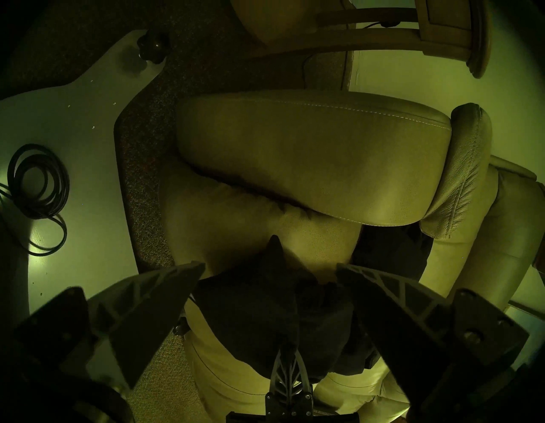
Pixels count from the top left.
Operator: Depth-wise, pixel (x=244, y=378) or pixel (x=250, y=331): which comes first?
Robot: pixel (x=250, y=331)
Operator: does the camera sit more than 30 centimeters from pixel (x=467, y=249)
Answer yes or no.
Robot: yes
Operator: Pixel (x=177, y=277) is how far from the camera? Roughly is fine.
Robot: 9 centimeters
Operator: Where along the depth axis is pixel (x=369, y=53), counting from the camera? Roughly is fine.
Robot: 107 centimeters
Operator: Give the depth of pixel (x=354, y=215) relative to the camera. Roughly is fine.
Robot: 24 centimeters
